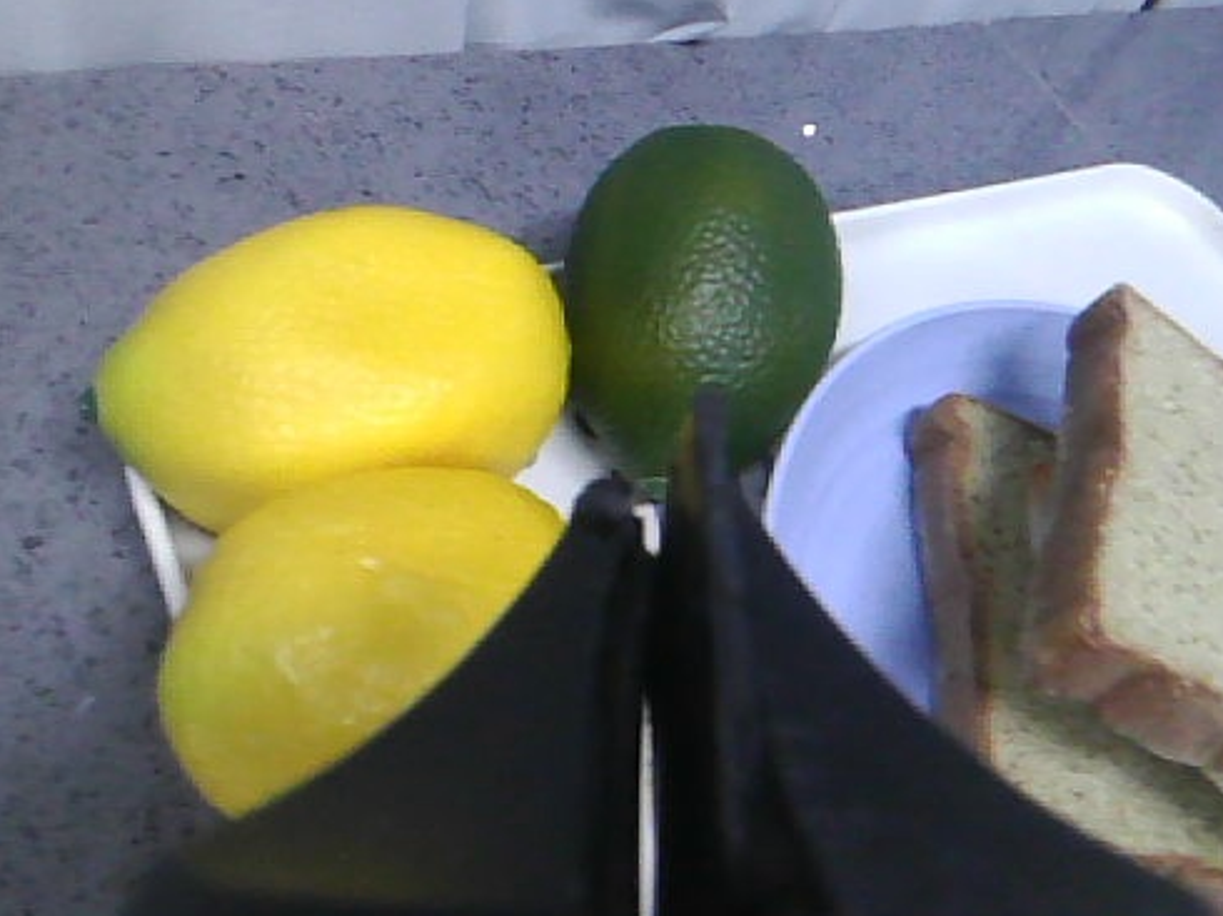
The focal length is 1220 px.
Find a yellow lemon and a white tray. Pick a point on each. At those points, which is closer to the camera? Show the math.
Yellow lemon: at (355, 338), depth ≈ 21.1 cm
White tray: at (1069, 233), depth ≈ 42.4 cm
Comparison: 21.1 < 42.4
Closer: yellow lemon
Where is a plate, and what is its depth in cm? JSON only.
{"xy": [837, 507], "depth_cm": 30.0}
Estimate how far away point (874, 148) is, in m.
0.423
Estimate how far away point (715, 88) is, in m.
0.412
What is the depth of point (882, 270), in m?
0.372
